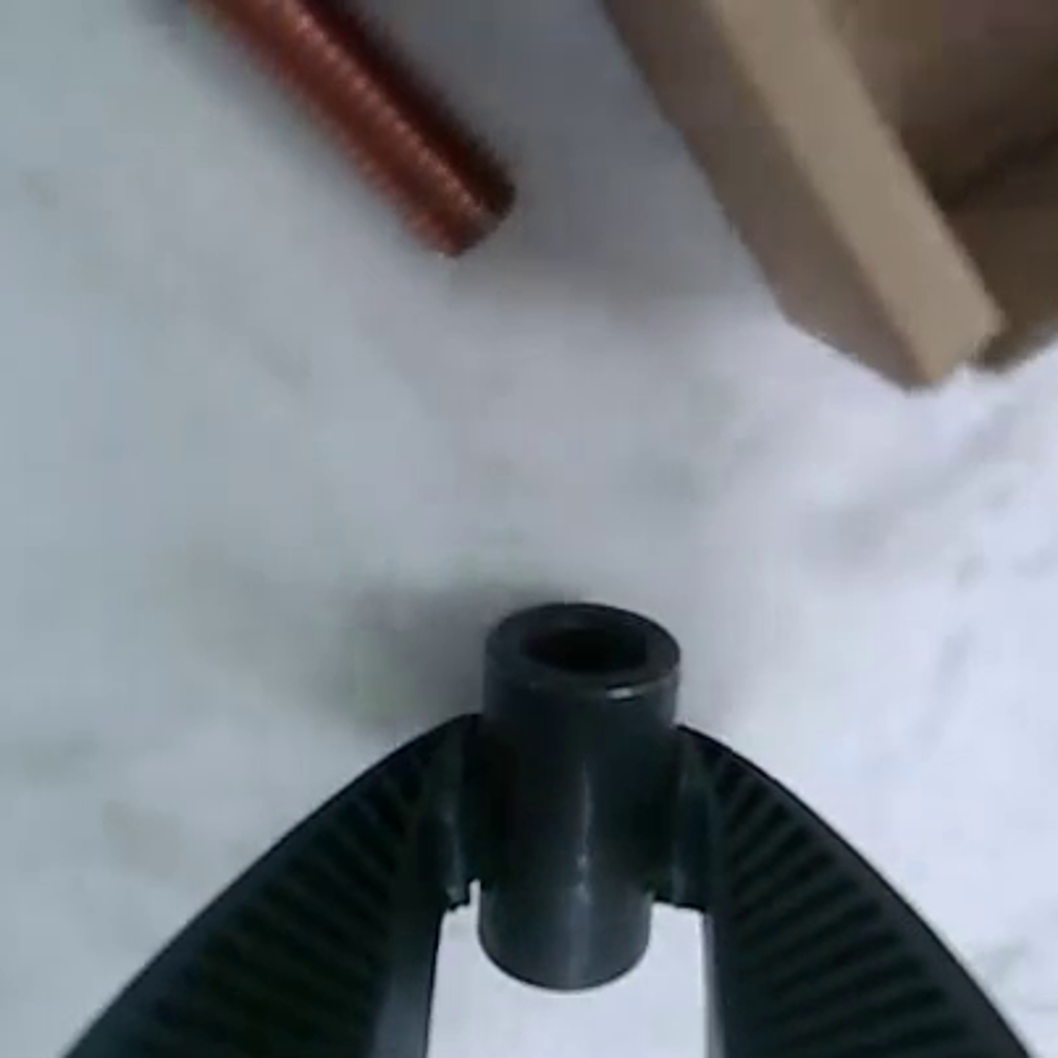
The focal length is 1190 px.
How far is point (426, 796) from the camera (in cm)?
11.5
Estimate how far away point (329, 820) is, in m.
0.11
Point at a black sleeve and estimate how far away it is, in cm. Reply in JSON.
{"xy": [581, 712], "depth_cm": 11.4}
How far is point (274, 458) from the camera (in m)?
0.13
